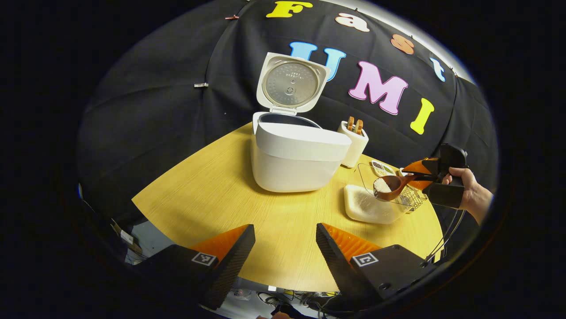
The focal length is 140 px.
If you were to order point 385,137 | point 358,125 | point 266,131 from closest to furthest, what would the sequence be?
1. point 266,131
2. point 358,125
3. point 385,137

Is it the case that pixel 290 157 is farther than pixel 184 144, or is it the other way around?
pixel 184 144

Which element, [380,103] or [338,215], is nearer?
[338,215]

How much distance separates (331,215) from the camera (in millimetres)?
334

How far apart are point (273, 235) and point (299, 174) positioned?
0.162 metres

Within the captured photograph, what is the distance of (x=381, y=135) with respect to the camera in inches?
26.99

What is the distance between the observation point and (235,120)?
0.837 meters

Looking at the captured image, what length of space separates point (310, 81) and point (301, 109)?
0.428 feet

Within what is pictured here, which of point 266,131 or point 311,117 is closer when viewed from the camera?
point 266,131

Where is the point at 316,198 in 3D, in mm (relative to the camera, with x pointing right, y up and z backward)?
(95, -114, -380)

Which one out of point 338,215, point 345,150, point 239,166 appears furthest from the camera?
point 239,166

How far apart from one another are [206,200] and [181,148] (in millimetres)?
670

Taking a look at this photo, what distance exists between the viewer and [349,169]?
55.3 centimetres

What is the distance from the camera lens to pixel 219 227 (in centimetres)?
24.9

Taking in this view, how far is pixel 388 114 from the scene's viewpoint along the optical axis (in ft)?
2.013

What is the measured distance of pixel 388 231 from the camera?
29.2 centimetres

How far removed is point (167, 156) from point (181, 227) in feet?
2.217

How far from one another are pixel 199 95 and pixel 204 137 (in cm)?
34.4

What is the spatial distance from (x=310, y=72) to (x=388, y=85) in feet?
1.805

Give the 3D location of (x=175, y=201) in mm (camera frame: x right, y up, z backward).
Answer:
(-266, -107, -262)

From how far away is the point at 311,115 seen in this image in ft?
2.429

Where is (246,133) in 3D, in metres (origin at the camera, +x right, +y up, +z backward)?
(-0.178, 0.162, -0.645)

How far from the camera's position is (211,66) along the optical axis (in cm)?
59.5
